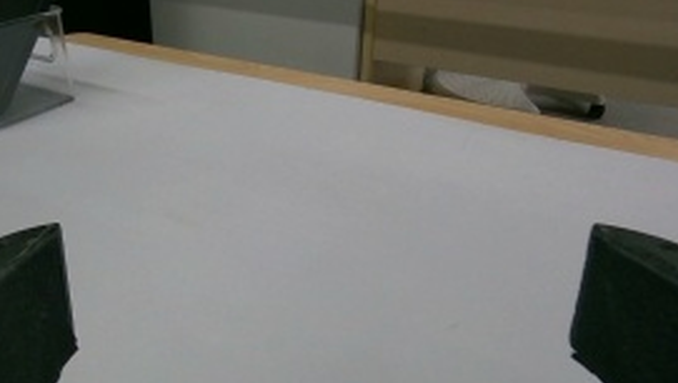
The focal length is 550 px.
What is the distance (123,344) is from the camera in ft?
0.692

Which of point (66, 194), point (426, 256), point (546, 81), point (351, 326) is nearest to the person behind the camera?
point (351, 326)

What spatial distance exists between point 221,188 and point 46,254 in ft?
0.794

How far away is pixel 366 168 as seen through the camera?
0.353 meters

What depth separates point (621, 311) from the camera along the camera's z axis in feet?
0.288

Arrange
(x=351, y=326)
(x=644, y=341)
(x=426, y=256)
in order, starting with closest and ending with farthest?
1. (x=644, y=341)
2. (x=351, y=326)
3. (x=426, y=256)

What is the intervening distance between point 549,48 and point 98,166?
1.288m

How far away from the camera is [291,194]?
322 mm

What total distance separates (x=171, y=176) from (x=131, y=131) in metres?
0.082

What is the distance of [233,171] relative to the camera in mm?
343

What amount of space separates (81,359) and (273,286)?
0.088m

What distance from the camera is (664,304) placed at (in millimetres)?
81

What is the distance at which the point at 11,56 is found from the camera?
14.67 inches

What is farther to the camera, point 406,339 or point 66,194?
point 66,194

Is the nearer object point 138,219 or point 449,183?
point 138,219

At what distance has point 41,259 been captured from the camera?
7.9 centimetres

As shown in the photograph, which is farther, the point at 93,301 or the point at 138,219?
the point at 138,219

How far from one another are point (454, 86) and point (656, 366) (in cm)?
193.5

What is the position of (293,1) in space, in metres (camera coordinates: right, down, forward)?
(-0.133, -0.544, 1.571)

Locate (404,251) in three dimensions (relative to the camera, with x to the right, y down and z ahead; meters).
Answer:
(0.032, 0.030, 0.279)

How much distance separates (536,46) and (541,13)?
78 mm

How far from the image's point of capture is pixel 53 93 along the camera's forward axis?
416 mm

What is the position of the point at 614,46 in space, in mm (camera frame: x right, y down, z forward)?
(621, -330, 1335)
